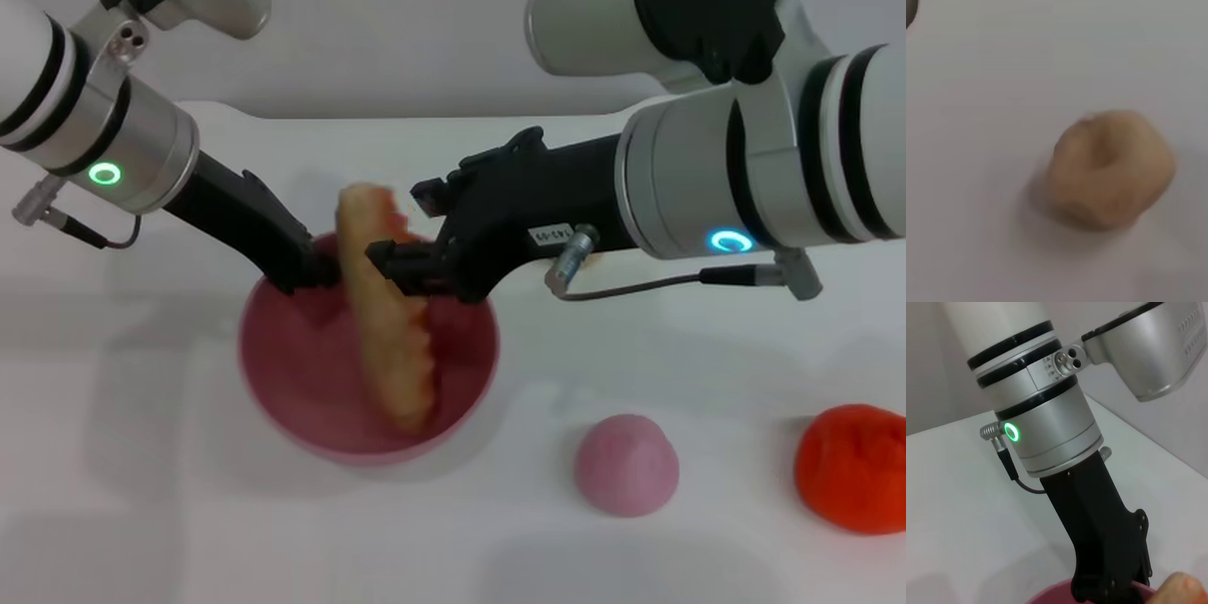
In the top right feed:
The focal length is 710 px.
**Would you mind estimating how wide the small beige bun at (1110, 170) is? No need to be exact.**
5 cm

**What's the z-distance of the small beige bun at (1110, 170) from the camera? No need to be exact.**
33 cm

